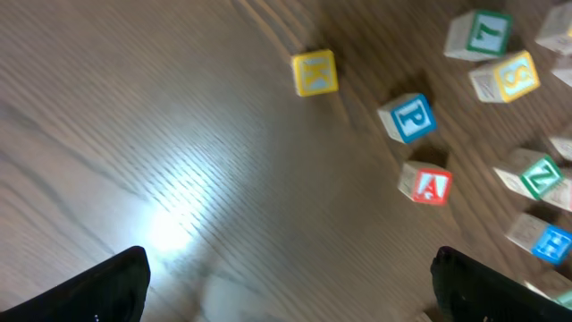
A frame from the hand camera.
Question: Width of the yellow cube at [313, 63] please. Roughly is fine. Write numbers in words.
Answer: Three centimetres

Question: Distance, the yellow cube at [313, 63] to the blue-faced cube at [406, 114]? Roughly is fine. Write numbers in words.
Answer: Eight centimetres

